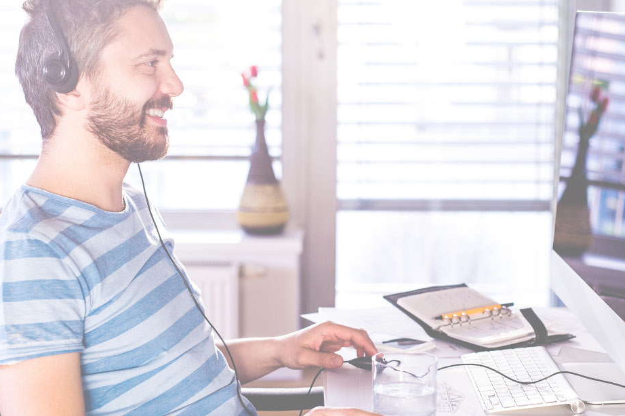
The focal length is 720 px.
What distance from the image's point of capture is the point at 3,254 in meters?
0.92

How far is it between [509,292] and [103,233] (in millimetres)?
1986

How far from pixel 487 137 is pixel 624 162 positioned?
1.65 meters

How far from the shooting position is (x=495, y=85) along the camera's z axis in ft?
8.49

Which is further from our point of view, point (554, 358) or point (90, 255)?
point (554, 358)

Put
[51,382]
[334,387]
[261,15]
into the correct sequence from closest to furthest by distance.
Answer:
[51,382] < [334,387] < [261,15]

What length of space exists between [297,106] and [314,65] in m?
0.16

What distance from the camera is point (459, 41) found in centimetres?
258

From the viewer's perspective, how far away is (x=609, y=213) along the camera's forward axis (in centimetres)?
104

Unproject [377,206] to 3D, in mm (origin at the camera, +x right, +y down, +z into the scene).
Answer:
(242, -4, 2672)

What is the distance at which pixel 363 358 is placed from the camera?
1.22 m

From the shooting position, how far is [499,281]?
273 cm

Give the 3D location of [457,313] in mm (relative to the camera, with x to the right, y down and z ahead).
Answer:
(272, 198, 1354)

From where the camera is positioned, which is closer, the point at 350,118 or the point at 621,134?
the point at 621,134

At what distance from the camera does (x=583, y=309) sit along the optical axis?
1132mm

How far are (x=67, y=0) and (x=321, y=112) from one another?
5.10ft

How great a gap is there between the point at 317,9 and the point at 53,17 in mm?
1600

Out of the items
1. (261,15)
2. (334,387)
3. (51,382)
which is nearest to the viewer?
(51,382)

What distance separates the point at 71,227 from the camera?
3.35 feet

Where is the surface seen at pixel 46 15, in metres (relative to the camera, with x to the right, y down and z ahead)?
(-0.40, -0.29, 1.09)

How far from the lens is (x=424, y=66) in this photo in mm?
2589

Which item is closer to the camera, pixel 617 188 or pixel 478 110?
pixel 617 188

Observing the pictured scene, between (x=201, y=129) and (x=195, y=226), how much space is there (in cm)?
37
